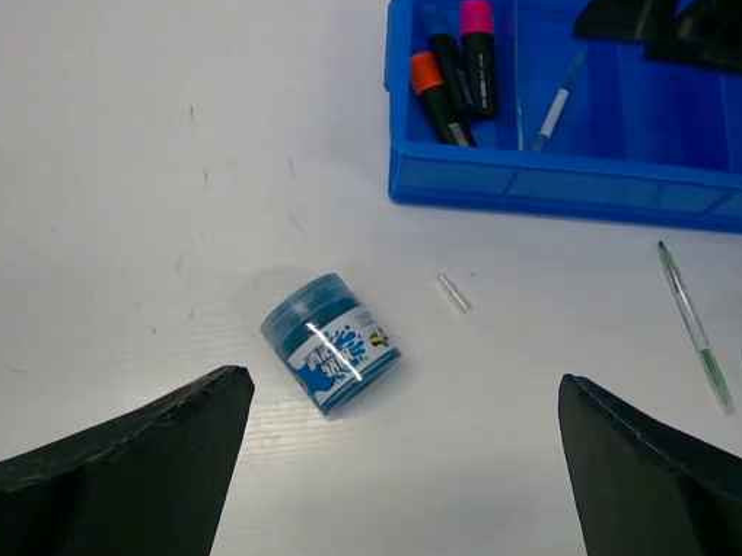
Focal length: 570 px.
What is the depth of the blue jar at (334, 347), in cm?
34.6
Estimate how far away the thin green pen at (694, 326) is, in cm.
44.3
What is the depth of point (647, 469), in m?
0.090
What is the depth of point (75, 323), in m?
0.388
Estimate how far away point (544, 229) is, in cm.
45.4
